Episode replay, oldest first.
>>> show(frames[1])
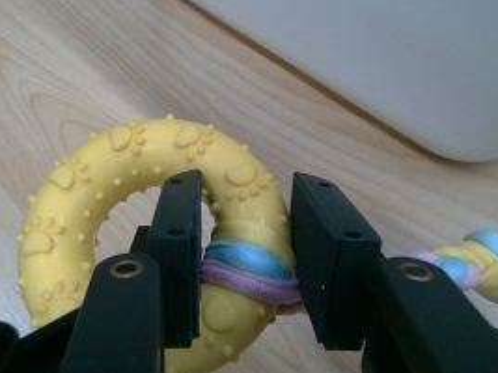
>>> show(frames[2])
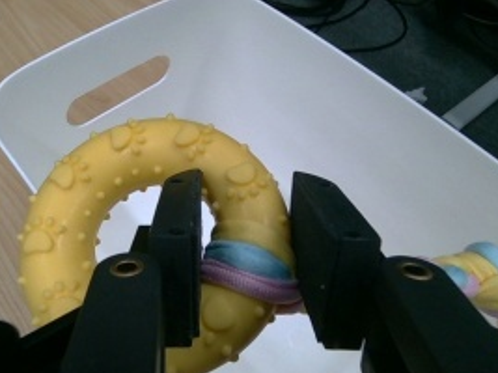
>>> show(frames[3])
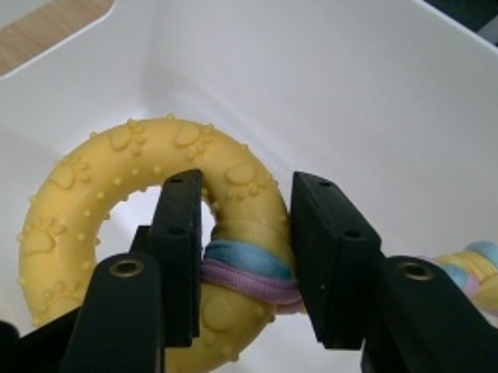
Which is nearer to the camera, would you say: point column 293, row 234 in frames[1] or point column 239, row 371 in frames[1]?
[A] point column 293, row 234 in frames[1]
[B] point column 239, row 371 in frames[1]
A
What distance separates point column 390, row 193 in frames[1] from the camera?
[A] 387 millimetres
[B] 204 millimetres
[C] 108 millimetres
B
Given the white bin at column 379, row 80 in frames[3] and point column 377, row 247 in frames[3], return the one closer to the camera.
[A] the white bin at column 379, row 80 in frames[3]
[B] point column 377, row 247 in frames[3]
B
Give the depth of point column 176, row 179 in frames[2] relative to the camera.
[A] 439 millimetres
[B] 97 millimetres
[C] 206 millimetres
B
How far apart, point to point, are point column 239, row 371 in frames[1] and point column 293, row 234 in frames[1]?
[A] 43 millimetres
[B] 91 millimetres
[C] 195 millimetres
B
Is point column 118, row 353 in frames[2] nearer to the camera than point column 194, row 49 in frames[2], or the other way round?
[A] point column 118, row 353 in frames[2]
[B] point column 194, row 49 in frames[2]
A
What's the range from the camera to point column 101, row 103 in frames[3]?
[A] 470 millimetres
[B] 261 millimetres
B
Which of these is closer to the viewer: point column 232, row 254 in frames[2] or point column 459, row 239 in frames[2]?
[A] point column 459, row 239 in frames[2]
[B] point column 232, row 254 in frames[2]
B
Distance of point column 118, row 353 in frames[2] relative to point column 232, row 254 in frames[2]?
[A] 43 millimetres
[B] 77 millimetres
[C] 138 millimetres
A
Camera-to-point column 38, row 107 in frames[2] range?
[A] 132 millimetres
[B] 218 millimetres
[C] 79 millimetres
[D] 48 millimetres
B
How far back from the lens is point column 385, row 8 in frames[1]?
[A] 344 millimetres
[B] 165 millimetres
B
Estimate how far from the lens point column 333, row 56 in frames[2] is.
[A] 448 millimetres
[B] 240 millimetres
B
